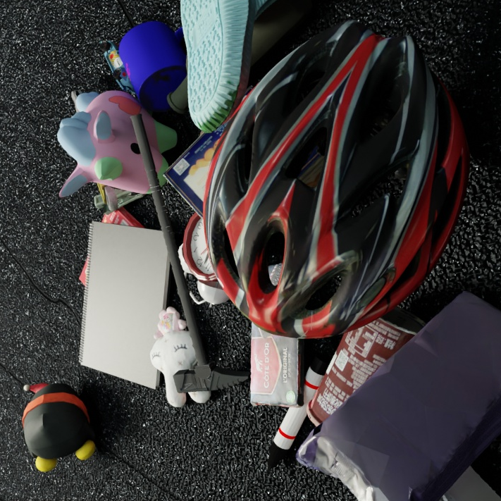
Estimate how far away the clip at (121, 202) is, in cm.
90.3
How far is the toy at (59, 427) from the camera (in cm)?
95.0
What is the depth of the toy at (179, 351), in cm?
80.6
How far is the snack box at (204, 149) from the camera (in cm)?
70.2
